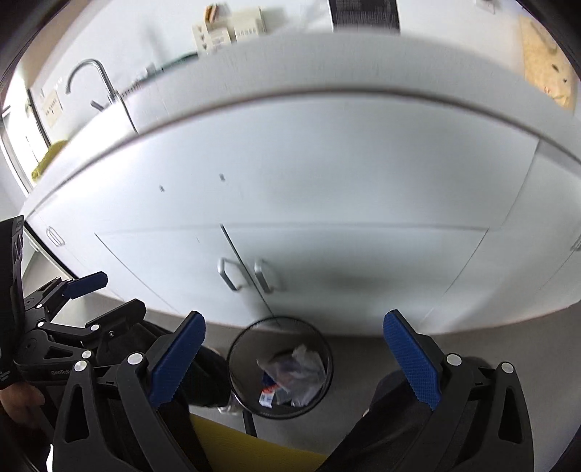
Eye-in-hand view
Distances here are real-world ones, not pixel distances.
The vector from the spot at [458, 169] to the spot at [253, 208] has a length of 238 millimetres.
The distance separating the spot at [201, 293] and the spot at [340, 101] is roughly 542 millimetres.
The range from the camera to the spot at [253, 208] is 265 millimetres.
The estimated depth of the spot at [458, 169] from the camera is 168 millimetres.
